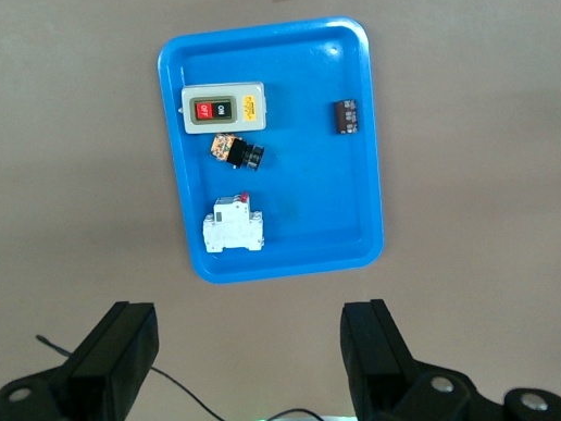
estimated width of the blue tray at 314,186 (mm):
263
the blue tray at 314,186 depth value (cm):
58.5
